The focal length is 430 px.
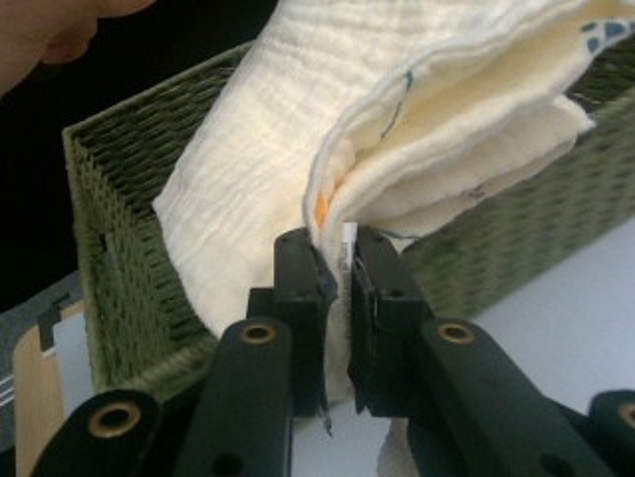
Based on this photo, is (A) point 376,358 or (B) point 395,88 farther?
(B) point 395,88

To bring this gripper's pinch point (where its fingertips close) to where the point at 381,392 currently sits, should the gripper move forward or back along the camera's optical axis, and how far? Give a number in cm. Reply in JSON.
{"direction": "back", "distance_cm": 3.4}

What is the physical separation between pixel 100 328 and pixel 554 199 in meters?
0.235

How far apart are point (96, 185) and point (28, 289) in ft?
3.278

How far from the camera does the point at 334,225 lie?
0.102 m

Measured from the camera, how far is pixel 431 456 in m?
0.067

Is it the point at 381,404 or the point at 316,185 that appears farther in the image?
the point at 316,185

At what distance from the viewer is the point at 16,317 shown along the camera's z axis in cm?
125.5

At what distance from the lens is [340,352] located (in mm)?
90

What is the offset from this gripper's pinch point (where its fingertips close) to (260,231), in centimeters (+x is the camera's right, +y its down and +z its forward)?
(-2.0, -0.9, 2.3)

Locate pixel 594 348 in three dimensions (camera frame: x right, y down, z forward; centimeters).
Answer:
(15.9, 6.3, 25.7)

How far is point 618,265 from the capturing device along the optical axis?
0.289m

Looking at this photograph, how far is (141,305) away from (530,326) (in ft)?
0.816

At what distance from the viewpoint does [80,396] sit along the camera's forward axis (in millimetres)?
305

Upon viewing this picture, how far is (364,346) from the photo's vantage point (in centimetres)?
8.2

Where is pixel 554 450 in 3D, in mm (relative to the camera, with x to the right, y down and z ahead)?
(26, 23, 49)

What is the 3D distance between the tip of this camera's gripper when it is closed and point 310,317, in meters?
0.036

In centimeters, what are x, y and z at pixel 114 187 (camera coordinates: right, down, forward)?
(-18.1, -4.5, 37.3)

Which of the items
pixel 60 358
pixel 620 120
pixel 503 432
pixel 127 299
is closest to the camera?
pixel 503 432

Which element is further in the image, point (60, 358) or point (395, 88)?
point (60, 358)

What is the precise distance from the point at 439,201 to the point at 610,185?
0.182 meters

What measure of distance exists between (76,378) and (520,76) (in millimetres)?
345

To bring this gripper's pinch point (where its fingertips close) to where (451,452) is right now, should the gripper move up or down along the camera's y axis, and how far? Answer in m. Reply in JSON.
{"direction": "down", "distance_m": 0.023}

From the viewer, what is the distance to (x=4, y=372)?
3.725 feet

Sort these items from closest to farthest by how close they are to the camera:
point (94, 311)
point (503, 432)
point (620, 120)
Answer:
point (503, 432) → point (94, 311) → point (620, 120)

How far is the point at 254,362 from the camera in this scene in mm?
63

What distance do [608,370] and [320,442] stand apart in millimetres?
165
